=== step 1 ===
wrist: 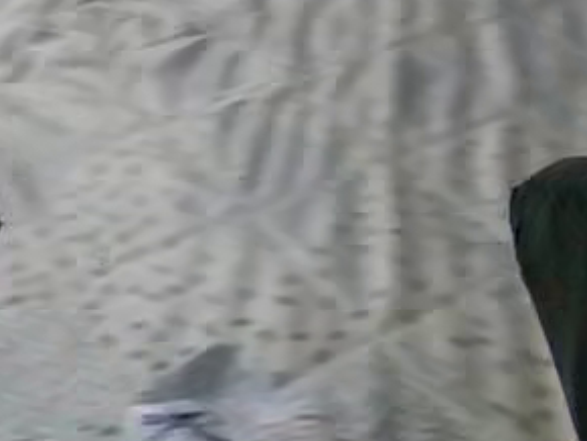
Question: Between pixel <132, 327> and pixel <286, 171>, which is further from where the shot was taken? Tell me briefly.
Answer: Pixel <286, 171> is the more distant one.

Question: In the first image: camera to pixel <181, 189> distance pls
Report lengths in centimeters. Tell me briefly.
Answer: It's roughly 42.5 cm from the lens.

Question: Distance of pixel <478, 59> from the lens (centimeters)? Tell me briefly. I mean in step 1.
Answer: Estimated at 54.2 cm.

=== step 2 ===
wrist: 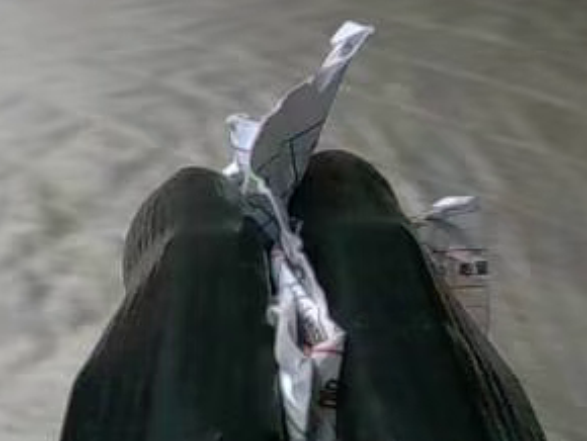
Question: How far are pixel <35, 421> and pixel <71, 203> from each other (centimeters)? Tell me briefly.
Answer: The distance is about 20.9 cm.

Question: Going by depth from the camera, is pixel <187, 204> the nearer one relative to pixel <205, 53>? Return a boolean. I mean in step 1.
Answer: true

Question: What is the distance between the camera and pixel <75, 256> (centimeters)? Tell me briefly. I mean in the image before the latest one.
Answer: About 38.5 cm from the camera.

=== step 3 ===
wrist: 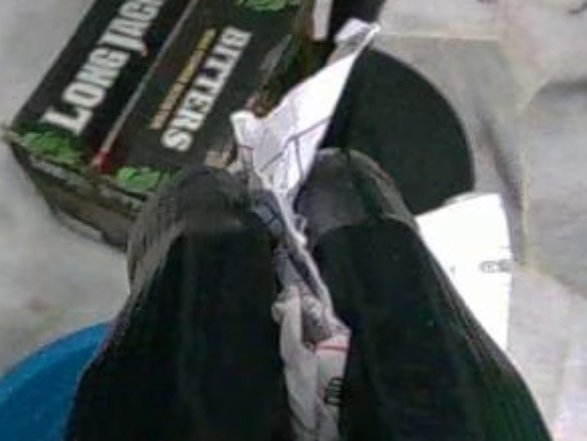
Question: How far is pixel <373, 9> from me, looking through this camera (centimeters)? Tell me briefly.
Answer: About 57.7 cm from the camera.

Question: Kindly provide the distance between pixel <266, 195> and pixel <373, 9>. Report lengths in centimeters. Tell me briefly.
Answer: About 51.9 cm.

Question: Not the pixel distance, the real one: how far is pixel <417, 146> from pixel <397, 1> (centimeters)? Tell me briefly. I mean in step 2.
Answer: 28.7 cm

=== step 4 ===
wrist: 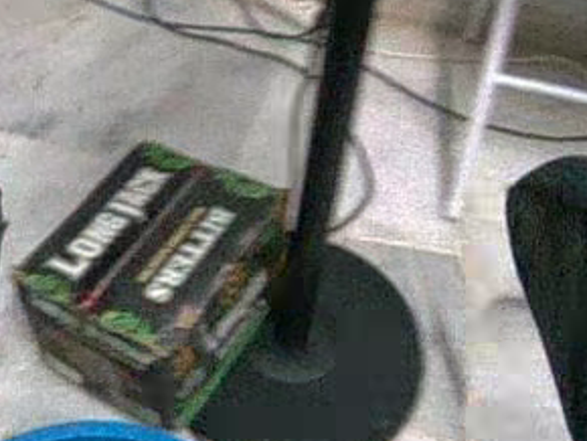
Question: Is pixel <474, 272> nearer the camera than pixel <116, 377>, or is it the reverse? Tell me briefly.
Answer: I'd say pixel <116, 377>.

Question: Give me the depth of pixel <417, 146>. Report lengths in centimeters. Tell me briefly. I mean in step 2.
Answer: Close to 73.7 cm.

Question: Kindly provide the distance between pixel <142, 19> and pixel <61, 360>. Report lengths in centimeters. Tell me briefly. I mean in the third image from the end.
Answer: approx 48.3 cm

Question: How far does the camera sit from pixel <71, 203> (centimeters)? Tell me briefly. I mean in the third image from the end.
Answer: Pixel <71, 203> sits about 66.3 cm away.

